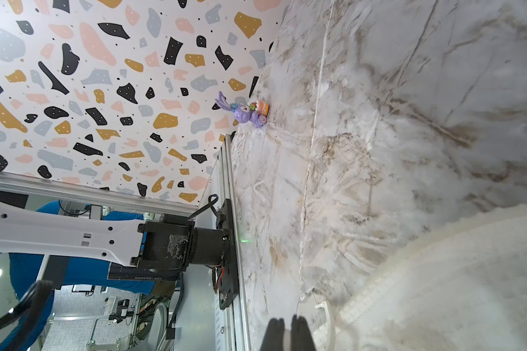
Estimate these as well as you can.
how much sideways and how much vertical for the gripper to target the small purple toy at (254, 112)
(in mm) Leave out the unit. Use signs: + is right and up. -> (-64, 13)
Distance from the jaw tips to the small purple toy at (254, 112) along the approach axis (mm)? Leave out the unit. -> 376
